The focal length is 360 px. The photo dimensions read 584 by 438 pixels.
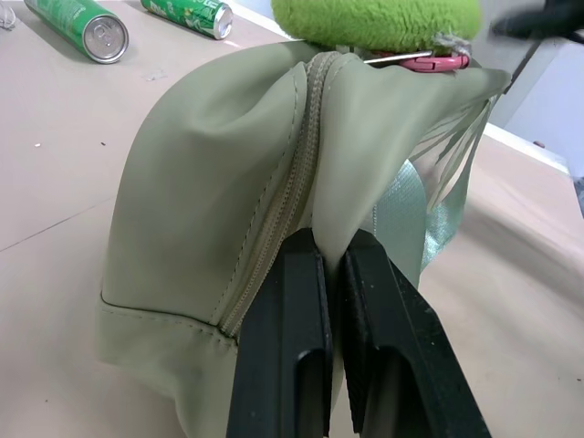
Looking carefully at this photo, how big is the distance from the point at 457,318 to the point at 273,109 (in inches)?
9.59

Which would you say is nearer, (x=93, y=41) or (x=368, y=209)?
(x=368, y=209)

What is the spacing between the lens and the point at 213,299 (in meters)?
0.11

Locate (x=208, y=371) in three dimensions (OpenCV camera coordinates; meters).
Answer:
(-0.027, 0.049, 0.116)

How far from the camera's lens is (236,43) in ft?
1.91

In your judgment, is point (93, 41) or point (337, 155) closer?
point (337, 155)

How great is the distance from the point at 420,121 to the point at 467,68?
0.04 m

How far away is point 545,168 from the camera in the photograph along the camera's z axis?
57.7 centimetres

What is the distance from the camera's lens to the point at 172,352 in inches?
4.61

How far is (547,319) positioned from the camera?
0.30 metres

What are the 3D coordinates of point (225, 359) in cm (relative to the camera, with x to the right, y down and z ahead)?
(-2.1, 4.3, 11.2)

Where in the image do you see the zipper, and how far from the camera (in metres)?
(283, 219), 0.098 metres

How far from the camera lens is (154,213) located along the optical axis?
3.91 inches

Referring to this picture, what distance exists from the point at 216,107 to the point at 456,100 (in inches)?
3.17

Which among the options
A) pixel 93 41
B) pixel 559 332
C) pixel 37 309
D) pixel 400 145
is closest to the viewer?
pixel 400 145

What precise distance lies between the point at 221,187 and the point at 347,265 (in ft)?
0.14

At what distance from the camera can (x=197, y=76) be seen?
100 mm

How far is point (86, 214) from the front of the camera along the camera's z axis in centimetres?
23.3
